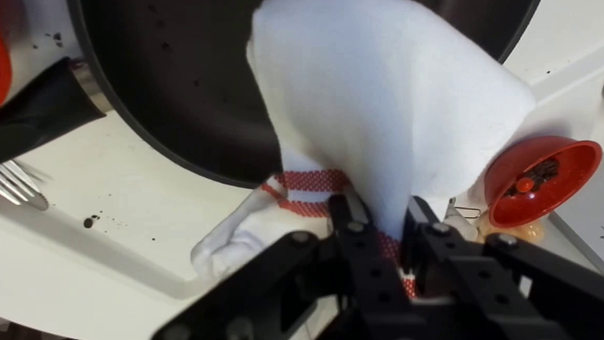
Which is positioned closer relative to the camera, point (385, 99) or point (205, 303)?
point (205, 303)

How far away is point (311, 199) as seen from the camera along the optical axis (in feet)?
0.535

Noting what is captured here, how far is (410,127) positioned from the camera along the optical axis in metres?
0.140

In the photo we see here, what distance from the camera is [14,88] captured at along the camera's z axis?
26.7 cm

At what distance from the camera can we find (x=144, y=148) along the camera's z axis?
338mm

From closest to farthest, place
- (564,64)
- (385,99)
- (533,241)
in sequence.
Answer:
(385,99) → (564,64) → (533,241)

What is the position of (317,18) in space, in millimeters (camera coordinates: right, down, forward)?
(6, -56, 140)

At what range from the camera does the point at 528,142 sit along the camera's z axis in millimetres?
499

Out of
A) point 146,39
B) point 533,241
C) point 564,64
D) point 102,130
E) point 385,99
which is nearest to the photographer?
point 385,99

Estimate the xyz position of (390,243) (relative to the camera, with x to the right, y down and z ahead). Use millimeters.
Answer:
(33, 28, 143)

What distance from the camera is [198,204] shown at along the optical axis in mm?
408

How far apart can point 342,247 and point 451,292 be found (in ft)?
0.104

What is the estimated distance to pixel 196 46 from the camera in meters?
0.297

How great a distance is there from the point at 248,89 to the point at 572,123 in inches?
18.13

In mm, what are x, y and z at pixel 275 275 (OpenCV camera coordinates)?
(-7, 28, 102)

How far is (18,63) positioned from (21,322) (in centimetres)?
33.4

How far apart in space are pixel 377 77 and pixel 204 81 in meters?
0.216

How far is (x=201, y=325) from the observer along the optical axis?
0.085m

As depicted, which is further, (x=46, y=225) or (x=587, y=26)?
(x=587, y=26)

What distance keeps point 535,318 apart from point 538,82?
44.1 centimetres

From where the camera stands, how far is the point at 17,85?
0.267 m

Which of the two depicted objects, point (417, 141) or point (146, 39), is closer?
point (417, 141)

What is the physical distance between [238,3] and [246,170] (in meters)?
0.138
